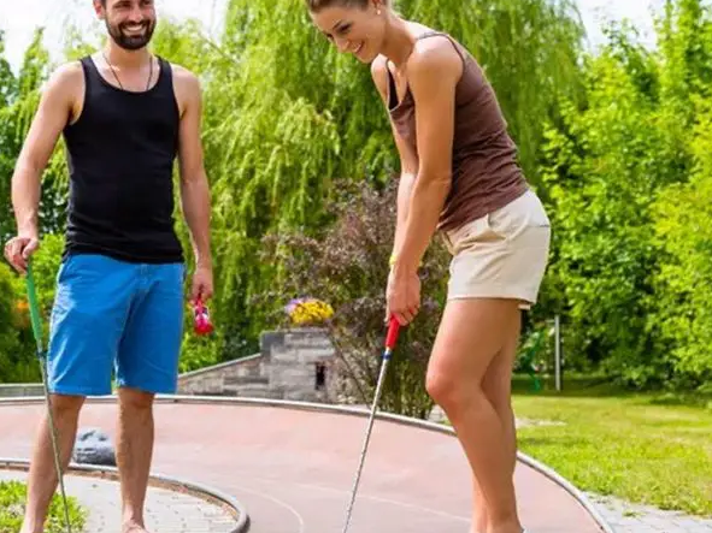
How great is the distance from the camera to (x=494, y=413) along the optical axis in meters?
4.09

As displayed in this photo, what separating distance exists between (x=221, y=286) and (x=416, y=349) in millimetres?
6998

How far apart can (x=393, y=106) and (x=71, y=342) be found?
4.01 ft

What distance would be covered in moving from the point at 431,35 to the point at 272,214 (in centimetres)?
1338

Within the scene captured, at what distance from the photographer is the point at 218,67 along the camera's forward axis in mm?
18361

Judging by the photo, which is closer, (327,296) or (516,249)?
(516,249)

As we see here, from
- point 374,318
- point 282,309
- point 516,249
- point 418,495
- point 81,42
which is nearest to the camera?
point 516,249

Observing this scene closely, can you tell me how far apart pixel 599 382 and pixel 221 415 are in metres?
11.2

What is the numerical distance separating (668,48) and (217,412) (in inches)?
410

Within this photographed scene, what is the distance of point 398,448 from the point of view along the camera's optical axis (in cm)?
709

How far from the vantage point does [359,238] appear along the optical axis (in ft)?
35.9

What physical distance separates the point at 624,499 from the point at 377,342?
13.8ft

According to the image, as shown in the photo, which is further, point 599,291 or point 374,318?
point 599,291

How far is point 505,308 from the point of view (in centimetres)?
409

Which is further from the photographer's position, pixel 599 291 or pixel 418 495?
pixel 599 291

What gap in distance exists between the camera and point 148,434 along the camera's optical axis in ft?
16.0

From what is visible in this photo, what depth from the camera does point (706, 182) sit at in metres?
13.3

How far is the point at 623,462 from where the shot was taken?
9057 millimetres

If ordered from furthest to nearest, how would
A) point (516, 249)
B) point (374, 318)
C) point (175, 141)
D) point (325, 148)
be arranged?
point (325, 148)
point (374, 318)
point (175, 141)
point (516, 249)

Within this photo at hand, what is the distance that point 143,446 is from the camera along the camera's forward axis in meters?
4.86

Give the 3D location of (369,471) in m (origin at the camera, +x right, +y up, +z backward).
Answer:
(0.06, -0.92, -6.98)

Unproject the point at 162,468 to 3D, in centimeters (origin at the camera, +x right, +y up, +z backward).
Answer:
(-95, -99, -759)

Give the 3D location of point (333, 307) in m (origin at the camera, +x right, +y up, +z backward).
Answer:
(-0.17, -0.30, -11.19)
